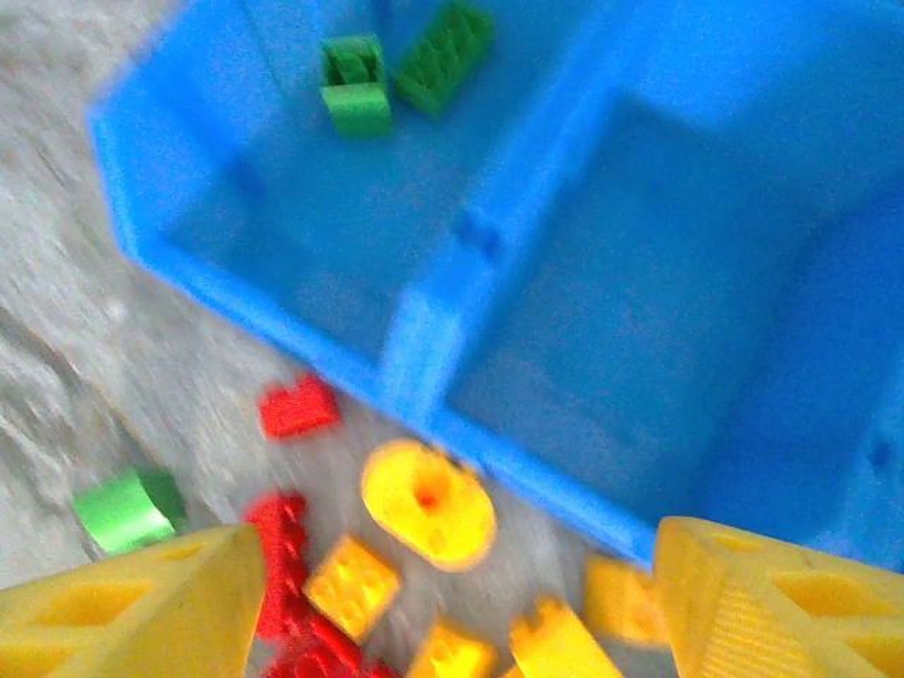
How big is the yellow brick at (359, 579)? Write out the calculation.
Actual size ≈ 3.4 cm
Endpoints: (329, 617), (379, 556)
Size in the image = √((379 - 329)² + (617 - 556)²) = 79 px
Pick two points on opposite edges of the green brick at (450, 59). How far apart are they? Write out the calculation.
Actual size ≈ 3.3 cm
Endpoints: (423, 38), (470, 74)
Size in the image = √((470 - 423)² + (74 - 38)²) = 59 px
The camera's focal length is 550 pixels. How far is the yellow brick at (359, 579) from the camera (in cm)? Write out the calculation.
Distance = focal length × actual size / size in the image = 550 × 3.4 / 79 = 23.7 cm
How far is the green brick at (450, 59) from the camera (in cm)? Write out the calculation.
Distance = focal length × actual size / size in the image = 550 × 3.3 / 59 = 30.8 cm
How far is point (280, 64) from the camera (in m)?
0.272
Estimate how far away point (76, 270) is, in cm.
30.9
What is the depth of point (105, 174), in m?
0.222
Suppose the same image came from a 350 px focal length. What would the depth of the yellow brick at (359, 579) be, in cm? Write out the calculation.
Distance = focal length × actual size / size in the image = 350 × 3.4 / 79 = 15.1 cm
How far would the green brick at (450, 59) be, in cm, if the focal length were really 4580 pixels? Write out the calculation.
Distance = focal length × actual size / size in the image = 4580 × 3.3 / 59 = 256.2 cm
